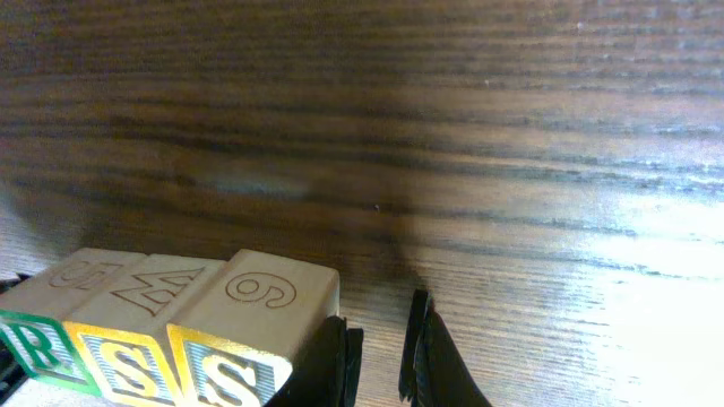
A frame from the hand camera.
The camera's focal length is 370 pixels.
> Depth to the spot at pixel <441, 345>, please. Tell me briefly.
7.1 centimeters, roughly.
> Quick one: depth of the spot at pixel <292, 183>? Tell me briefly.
Maybe 9.2 centimeters.
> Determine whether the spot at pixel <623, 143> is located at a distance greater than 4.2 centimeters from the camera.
Yes
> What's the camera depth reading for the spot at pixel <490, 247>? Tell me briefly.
8.4 centimeters or so.
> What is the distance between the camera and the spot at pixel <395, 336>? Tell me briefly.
Depth: 10.4 centimeters.
